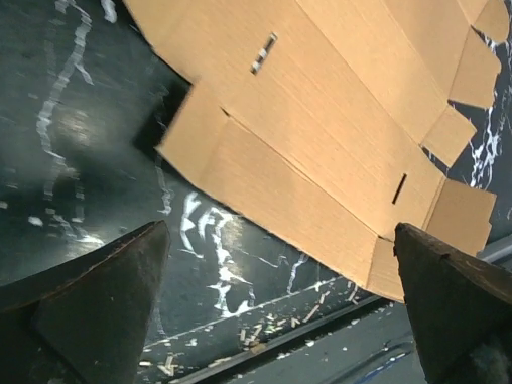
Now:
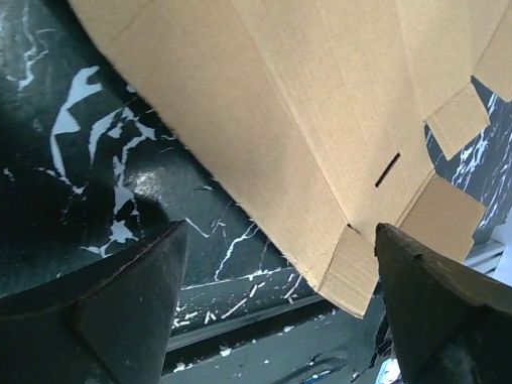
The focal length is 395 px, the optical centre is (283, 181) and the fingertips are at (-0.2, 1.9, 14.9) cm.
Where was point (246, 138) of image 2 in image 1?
[282, 202]
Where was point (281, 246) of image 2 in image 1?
[325, 262]
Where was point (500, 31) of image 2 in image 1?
[465, 57]
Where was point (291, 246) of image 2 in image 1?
[333, 261]
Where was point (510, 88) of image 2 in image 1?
[487, 96]
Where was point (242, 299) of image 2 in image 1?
[315, 306]
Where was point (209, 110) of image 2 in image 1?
[256, 194]
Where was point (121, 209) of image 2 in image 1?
[223, 261]
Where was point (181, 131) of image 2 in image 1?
[244, 210]
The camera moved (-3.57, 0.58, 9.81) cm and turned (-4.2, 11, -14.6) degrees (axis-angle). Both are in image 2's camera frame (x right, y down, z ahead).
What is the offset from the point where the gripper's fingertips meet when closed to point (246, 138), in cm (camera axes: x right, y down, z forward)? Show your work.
In image 1: (282, 202)
Lens distortion: small
With the camera's turn undone = (282, 202) rotated by (4.2, -11, 14.6) degrees = (204, 163)
Parallax in x = 204 − 246 = -42 px
Pixels from centre = 204 − 283 = -79 px
Depth = (focal length × move right − pixels from centre × move ahead) ÷ parallax = (395 × (-3.57) − (-79) × 9.81) ÷ (-42) = (-1410.15 − (-774.99)) ÷ (-42) = -635.16 ÷ (-42) = 15.1 cm
Right of the camera = (x − centre x) × depth ÷ focal length = (246 − 283) × 15.1 ÷ 395 = -1.4 cm
Down from the camera = (y − centre y) × depth ÷ focal length = (138 − 181) × 15.1 ÷ 395 = -1.6 cm
Offset = (right, down, depth) − fingertips = (-1.4, -1.6, 15.1) − (-0.2, 1.9, 14.9) = (-1.2, -3.5, 0.2) cm
Between the fingers? no
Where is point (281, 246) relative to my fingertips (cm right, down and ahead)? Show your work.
In image 1: (325, 262)
Lens distortion: small
With the camera's turn undone = (325, 262) rotated by (4.2, -11, 14.6) degrees = (232, 231)
Parallax in x = 232 − 281 = -49 px
Pixels from centre = 232 − 283 = -51 px
Depth = (focal length × move right − pixels from centre × move ahead) ÷ parallax = (395 × (-3.57) − (-51) × 9.81) ÷ (-49) = (-1410.15 − (-500.31)) ÷ (-49) = -909.84 ÷ (-49) = 18.6 cm
Right of the camera = (x − centre x) × depth ÷ focal length = (281 − 283) × 18.6 ÷ 395 = -0.1 cm
Down from the camera = (y − centre y) × depth ÷ focal length = (246 − 181) × 18.6 ÷ 395 = 3.1 cm
Offset = (right, down, depth) − fingertips = (-0.1, 3.1, 18.6) − (-0.2, 1.9, 14.9) = (0.1, 1.2, 3.7) cm
Between the fingers? no
